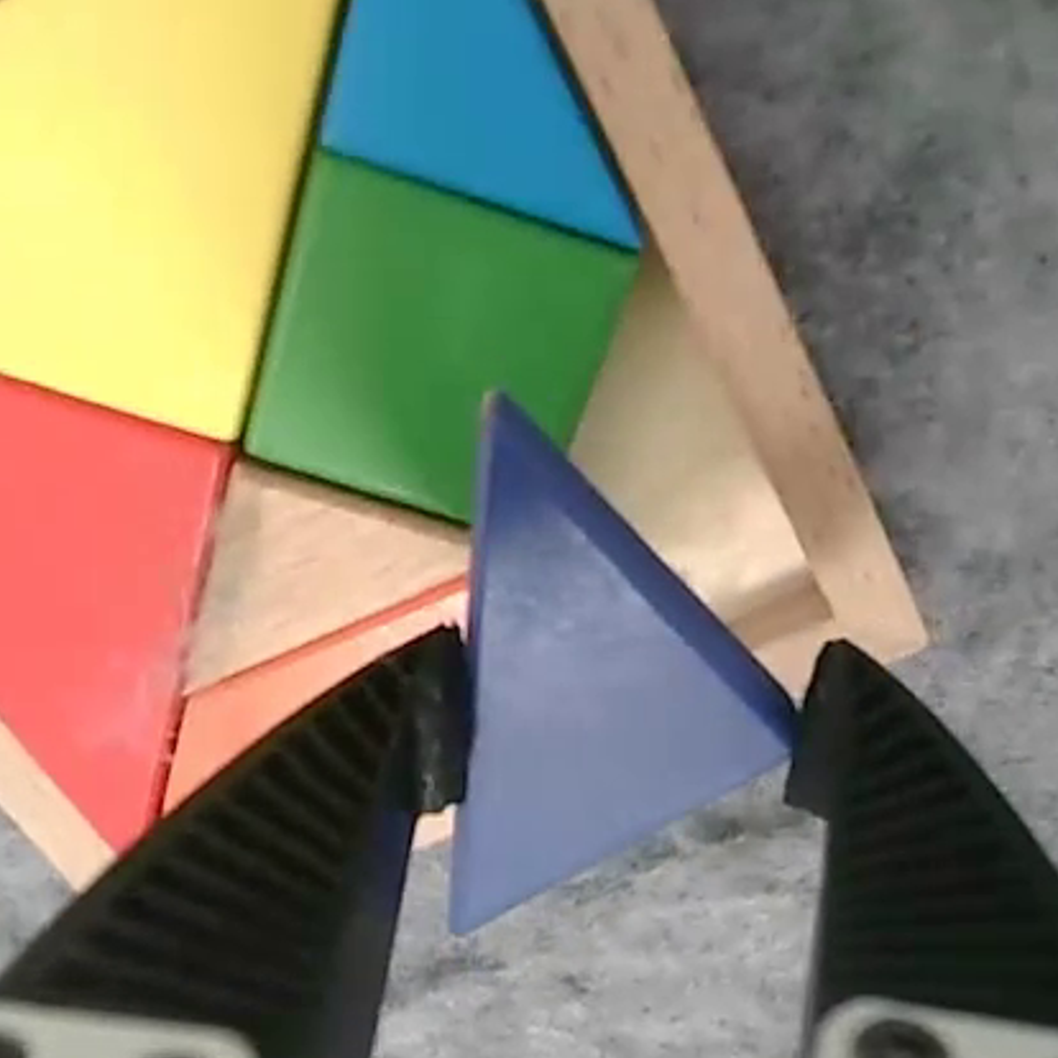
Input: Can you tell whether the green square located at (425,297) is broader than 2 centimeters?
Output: Yes
